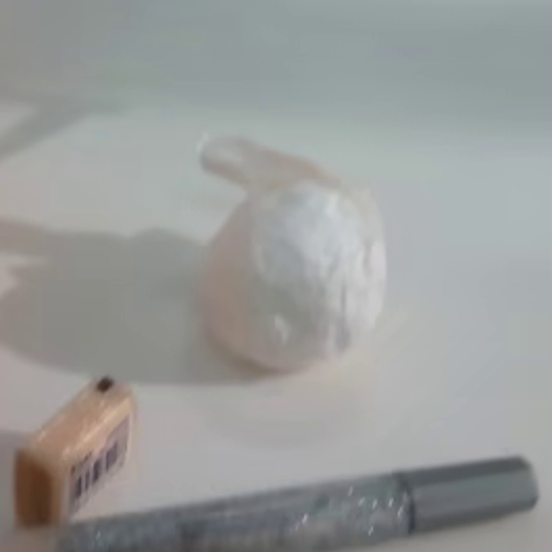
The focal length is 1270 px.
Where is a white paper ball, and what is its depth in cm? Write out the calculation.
Location: (294, 273)
Opposite edges: (203, 255), (386, 258)
Apparent size = sqrt((386 - 203)**2 + (258 - 255)**2) = 183 px
Real size ~ 4.9 cm
Distance = focal length * real size / apparent size = 1270 * 4.9 / 183 = 34.0 cm
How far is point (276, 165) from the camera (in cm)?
35.9
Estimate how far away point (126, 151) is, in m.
0.427
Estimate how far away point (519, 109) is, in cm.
45.9
